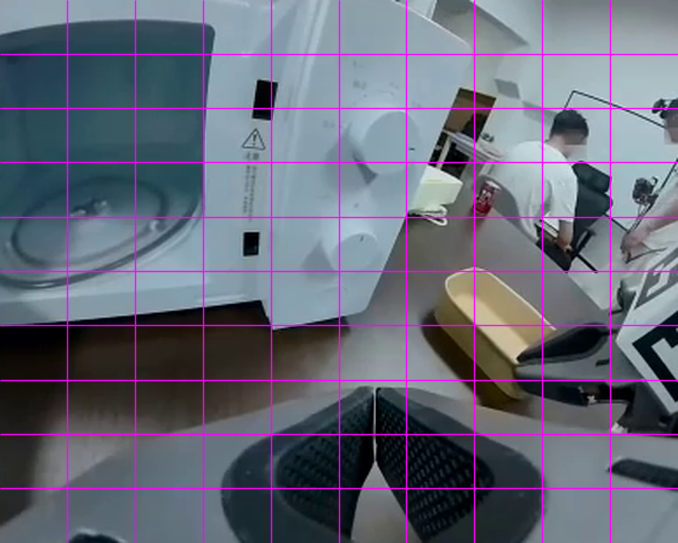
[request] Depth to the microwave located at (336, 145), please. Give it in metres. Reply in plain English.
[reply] It's roughly 0.136 meters from the lens.
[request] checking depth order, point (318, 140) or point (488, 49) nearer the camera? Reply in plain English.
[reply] Should be point (318, 140).
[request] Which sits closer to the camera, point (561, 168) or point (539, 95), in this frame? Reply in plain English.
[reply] I'd say point (561, 168).
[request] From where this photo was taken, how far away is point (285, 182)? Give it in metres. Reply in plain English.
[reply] 0.145 meters, roughly.
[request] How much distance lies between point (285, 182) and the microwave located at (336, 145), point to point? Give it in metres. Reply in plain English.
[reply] Around 0.035 meters, point to point.
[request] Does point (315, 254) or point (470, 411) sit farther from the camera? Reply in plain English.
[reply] I'd go with point (315, 254).
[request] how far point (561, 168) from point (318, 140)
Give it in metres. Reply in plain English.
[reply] Looks like 1.542 meters.
